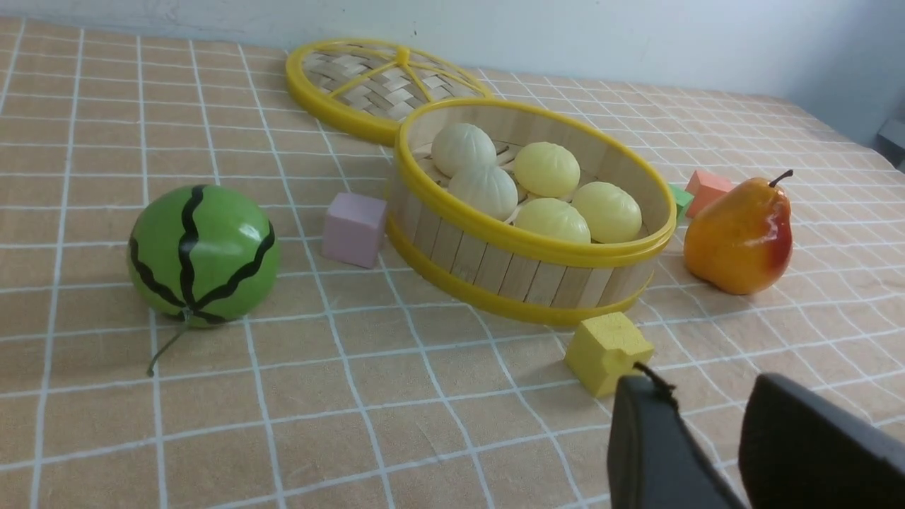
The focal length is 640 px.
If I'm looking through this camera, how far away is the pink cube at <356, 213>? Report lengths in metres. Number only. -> 0.423
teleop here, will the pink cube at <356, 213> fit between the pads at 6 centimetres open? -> yep
